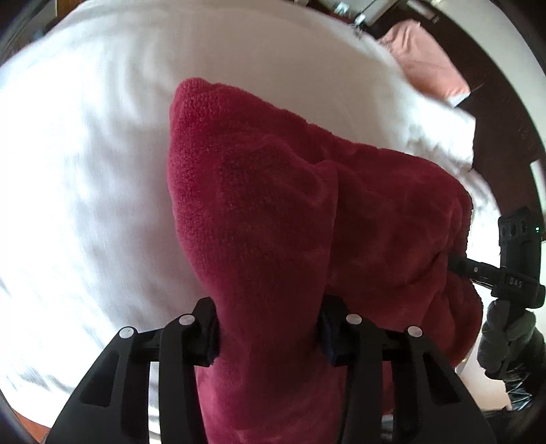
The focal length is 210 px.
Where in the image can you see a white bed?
(85,171)

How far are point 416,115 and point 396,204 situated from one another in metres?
0.530

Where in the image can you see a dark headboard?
[505, 113]

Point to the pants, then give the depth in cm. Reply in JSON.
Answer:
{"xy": [273, 212], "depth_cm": 9.5}

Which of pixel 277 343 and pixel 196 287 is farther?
pixel 196 287

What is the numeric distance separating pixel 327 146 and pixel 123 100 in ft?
0.743

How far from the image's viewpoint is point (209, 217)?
8.8cm

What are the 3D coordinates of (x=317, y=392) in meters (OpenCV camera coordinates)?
(0.028, 0.098, 0.096)

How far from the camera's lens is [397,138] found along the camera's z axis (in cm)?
35.3

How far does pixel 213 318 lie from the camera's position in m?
0.086

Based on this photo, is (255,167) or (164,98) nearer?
(255,167)

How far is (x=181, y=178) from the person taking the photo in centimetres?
9.3

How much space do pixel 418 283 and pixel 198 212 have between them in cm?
17.6

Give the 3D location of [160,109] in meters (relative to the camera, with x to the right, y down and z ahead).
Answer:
(-0.121, -0.129, 0.181)

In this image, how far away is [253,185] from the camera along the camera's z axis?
93 mm

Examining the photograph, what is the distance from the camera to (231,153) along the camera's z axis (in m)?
0.094

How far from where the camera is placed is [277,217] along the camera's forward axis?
95 mm

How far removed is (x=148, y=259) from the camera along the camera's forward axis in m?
0.171

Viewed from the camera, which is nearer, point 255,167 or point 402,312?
point 255,167

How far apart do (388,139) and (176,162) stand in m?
0.386

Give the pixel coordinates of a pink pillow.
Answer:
(430,65)
